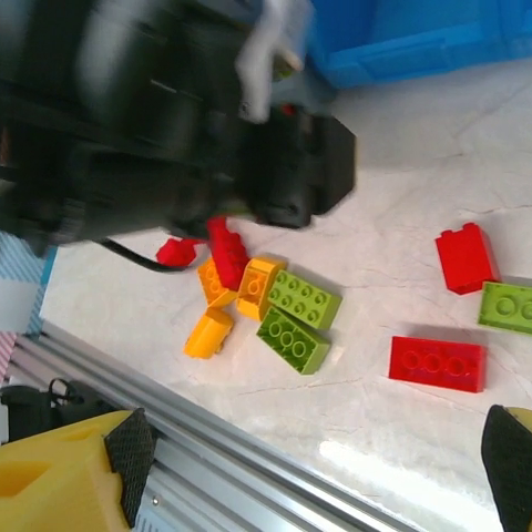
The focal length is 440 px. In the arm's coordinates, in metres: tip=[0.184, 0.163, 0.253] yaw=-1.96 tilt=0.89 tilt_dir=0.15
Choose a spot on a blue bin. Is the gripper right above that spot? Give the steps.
Blue bin: at (426, 44)
Where the gripper would land: (512, 399)
Gap right in the picture ≈ -0.017 m
Gap up in the picture ≈ 0.251 m
Picture right, in the arm's axes = (cos(yaw), sin(yaw)) = (cos(-1.96), sin(-1.96)) = (-0.379, -0.925)
Picture up, in the arm's axes = (-sin(yaw), cos(yaw)) = (0.925, -0.379)
Move = gap right * picture right + gap up * picture up = -0.017 * (-0.379, -0.925) + 0.251 * (0.925, -0.379) = (0.239, -0.079) m
Target = tip + move = (0.184, 0.163) + (0.239, -0.079) = (0.423, 0.084) m
Length of the move = sqrt(0.239^2 + (-0.079)^2) = 0.252 m
Lined up (within 0.02 m)? 0.252 >= 0.02, so no
